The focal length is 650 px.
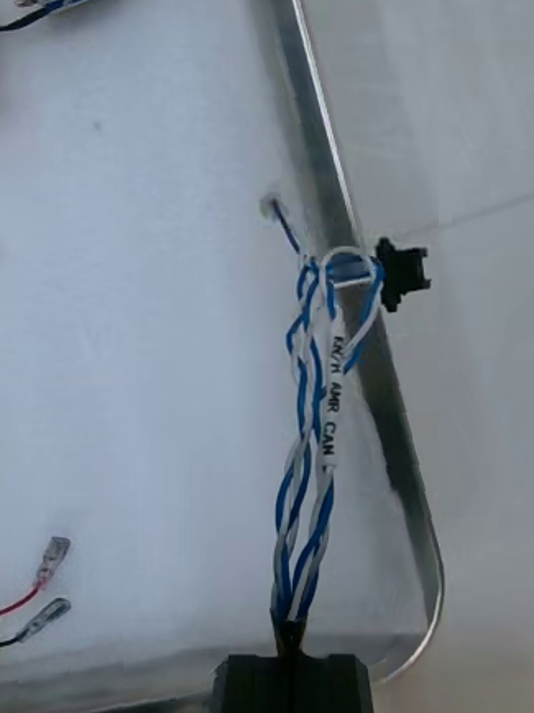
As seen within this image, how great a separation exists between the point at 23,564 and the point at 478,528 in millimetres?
179

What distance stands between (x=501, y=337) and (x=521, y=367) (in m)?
0.013

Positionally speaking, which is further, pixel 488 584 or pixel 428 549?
pixel 488 584

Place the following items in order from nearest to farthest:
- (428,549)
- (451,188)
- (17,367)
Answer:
(428,549)
(451,188)
(17,367)

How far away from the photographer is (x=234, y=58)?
9.68 inches

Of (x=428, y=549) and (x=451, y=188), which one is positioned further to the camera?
(x=451, y=188)

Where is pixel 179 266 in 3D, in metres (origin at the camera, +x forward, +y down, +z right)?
(0.250, -0.034, -0.033)

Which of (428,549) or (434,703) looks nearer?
(428,549)

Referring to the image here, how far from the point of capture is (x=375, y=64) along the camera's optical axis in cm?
24.1

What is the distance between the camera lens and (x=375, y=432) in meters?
0.233

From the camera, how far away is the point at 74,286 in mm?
257

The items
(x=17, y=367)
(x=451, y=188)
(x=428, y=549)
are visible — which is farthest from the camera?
(x=17, y=367)

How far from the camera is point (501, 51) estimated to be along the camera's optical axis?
0.767 feet

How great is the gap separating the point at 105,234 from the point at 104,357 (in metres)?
0.048

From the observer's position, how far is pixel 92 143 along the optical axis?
0.255 metres

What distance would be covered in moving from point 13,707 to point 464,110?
0.923 ft

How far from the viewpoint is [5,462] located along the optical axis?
0.262 m

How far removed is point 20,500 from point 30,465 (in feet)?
0.048

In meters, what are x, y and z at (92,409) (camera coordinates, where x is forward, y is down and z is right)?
(0.256, 0.021, -0.068)

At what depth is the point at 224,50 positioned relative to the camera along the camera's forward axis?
0.246 metres

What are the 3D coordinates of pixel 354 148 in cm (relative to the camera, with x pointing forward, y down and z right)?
(24.3, -7.8, 3.3)

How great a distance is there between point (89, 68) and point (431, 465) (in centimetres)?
20.2

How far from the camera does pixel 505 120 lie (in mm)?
234
